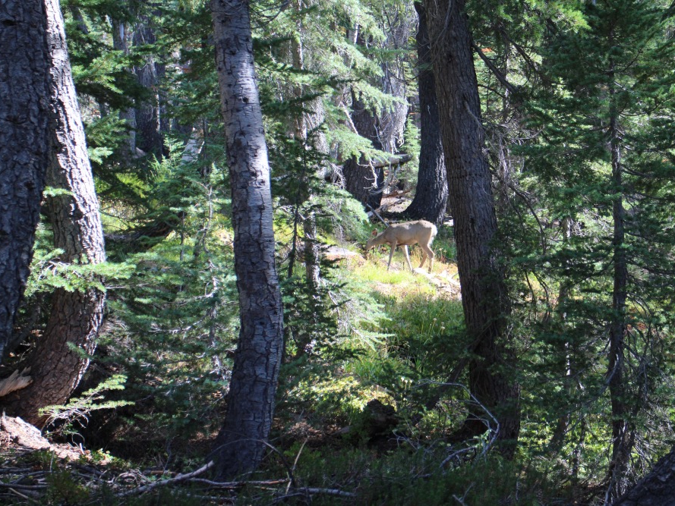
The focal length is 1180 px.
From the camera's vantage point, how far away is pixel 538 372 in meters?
11.6

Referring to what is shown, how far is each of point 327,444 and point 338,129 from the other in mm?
6635

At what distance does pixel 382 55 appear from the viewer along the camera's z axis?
19.9 meters

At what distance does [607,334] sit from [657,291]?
66 cm

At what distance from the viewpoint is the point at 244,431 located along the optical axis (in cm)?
984

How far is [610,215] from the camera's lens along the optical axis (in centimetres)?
1206

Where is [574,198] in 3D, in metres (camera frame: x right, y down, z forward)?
(2.32, -0.54, 11.49)

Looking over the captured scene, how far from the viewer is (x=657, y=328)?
11.2 meters

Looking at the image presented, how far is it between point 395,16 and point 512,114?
2038cm

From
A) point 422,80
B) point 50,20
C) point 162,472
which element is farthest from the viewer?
point 422,80

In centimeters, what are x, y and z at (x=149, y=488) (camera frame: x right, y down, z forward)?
(-121, 152, 758)

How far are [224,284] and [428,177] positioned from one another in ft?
62.1

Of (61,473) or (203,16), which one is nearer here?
(61,473)

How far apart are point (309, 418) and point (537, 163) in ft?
13.0

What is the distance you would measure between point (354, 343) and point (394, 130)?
80.6 ft

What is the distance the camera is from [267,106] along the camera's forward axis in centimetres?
1331

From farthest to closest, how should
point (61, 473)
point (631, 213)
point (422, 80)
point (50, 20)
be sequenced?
point (422, 80), point (631, 213), point (50, 20), point (61, 473)

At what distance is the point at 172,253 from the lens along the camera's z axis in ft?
60.1

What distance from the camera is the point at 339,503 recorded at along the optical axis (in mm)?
7492

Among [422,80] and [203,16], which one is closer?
[203,16]

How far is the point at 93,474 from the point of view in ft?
28.0

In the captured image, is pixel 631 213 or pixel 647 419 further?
pixel 631 213

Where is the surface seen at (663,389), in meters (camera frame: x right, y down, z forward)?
(2.95, 1.23, 10.59)
